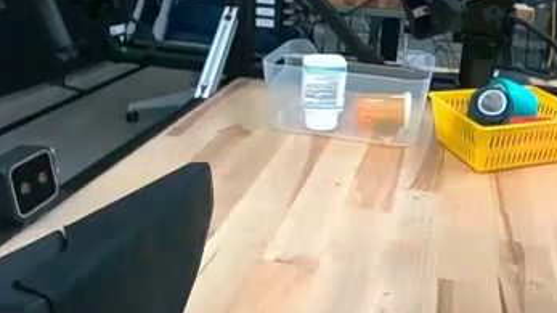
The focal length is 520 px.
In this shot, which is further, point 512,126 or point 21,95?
point 21,95

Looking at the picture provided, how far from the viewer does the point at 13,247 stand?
42.5cm

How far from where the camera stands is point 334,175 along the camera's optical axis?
20.56 inches

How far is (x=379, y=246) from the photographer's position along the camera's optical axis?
1.372 ft

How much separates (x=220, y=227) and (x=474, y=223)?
0.704ft

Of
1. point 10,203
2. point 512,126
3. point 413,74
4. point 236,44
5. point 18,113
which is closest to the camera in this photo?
point 10,203

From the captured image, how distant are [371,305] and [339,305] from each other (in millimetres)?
22

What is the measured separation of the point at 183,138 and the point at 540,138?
0.383 metres

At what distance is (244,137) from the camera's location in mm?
602

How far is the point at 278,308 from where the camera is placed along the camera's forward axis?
362 mm

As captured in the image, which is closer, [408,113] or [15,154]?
[15,154]

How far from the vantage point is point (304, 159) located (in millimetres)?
552

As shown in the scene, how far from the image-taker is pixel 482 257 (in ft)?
1.317

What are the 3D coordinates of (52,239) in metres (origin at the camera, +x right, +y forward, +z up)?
(-0.030, 0.078, -0.011)

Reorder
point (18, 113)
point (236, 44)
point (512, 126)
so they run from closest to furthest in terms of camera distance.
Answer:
point (512, 126), point (236, 44), point (18, 113)

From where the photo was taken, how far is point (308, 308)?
14.19 inches

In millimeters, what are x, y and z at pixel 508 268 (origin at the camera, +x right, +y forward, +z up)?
(174, 387, -86)

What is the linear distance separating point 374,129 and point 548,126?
0.187 m

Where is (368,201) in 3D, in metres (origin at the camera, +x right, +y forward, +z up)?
(0.083, 0.477, -0.040)

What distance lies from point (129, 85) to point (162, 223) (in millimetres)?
3471

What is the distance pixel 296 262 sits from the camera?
0.403 metres

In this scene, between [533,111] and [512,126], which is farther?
[533,111]

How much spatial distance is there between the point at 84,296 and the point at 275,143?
520mm
